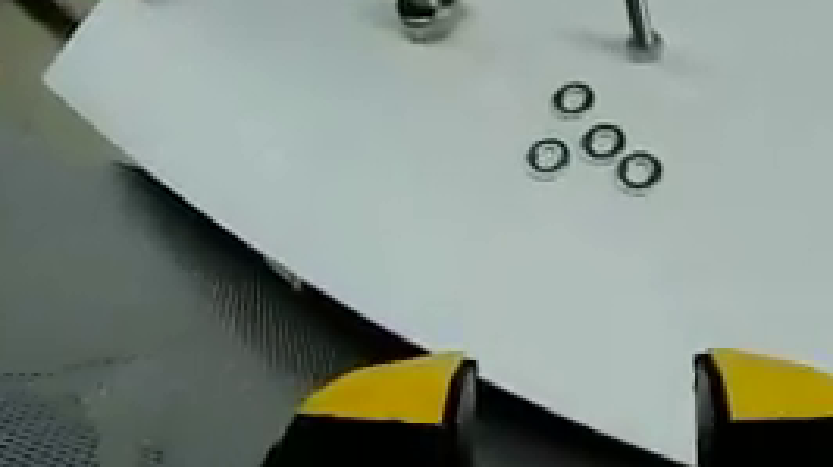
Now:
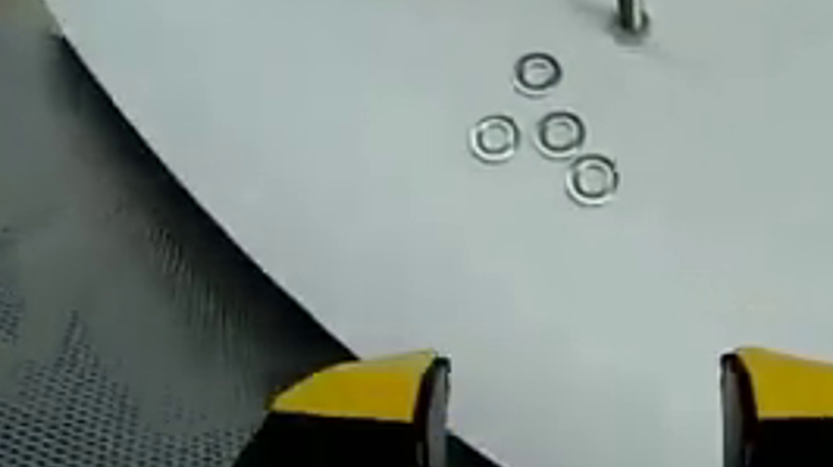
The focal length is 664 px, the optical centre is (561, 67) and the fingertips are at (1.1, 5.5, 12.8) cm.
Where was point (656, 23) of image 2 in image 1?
[666, 41]
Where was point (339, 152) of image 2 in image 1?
[409, 200]
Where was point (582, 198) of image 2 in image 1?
[633, 190]
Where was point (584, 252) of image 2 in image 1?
[644, 234]
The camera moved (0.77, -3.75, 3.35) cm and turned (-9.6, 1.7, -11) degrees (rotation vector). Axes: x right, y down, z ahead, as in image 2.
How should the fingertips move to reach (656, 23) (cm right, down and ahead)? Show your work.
In image 1: (666, 41)
Lens distortion: small
With the camera's turn undone = (666, 41) rotated by (9.6, -1.7, 11) degrees = (662, -52)
Disparity in y = -52 - 23 = -75 px
Pixels from centre = -52 - 67 = -119 px
Depth = (focal length × move down - pixels from centre × move ahead) / disparity = (664 × (-3.75) - (-119) × 3.35) / (-75) = (-2490 - (-398.65)) / (-75) = -2091.35 / (-75) = 27.9 cm
Right of the camera = (x - centre x) × depth / focal length = (656 - 561) × 27.9 / 664 = 4.0 cm
Down from the camera = (y - centre y) × depth / focal length = (23 - 67) × 27.9 / 664 = -1.8 cm
From the fingertips = (right, down, depth) - fingertips = (4.0, -1.8, 27.9) - (1.1, 5.5, 12.8) = (2.9, -7.3, 15.1) cm
Between the fingers? no
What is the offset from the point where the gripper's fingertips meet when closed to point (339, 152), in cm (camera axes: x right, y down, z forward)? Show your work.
In image 1: (409, 200)
Lens distortion: small
With the camera's turn undone = (409, 200) rotated by (9.6, -1.7, 11) degrees = (379, 55)
Disparity in y = 55 - 152 = -97 px
Pixels from centre = 55 - 67 = -12 px
Depth = (focal length × move down - pixels from centre × move ahead) / disparity = (664 × (-3.75) - (-12) × 3.35) / (-97) = (-2490 - (-40.2)) / (-97) = -2449.8 / (-97) = 25.3 cm
Right of the camera ≈ -8.9 cm
Down from the camera ≈ 3.4 cm
From the fingertips = (right, down, depth) - fingertips = (-8.9, 3.4, 25.3) - (1.1, 5.5, 12.8) = (-10.0, -2.1, 12.5) cm
Between the fingers? no
